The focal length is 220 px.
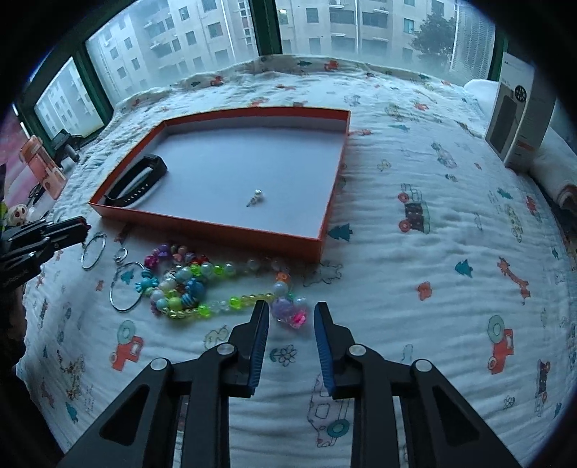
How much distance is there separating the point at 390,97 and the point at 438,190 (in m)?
0.238

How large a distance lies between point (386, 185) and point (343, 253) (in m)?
0.087

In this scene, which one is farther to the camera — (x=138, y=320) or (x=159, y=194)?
(x=159, y=194)

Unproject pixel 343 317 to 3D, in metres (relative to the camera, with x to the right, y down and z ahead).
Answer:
(0.034, 0.043, 0.132)

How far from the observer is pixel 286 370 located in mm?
118

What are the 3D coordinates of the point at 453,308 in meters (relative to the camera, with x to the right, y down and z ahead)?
(0.116, 0.042, 0.121)

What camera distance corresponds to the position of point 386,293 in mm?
136

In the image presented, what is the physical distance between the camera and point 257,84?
1.180 ft

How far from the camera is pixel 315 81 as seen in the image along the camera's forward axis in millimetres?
347

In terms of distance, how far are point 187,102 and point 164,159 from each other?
9.31 inches

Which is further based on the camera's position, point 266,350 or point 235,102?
point 235,102

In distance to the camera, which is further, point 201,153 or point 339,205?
point 201,153

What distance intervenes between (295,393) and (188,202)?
0.192 m

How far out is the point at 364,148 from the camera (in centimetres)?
21.9

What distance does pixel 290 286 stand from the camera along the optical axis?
0.147m

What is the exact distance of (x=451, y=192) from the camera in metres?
0.175

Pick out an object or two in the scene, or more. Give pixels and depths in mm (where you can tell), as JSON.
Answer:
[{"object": "tray", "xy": [216, 230], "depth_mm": 150}, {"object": "grey-and-white carton", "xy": [519, 107]}, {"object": "colourful bead necklace", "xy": [188, 284]}]

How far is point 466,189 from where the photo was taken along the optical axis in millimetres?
175
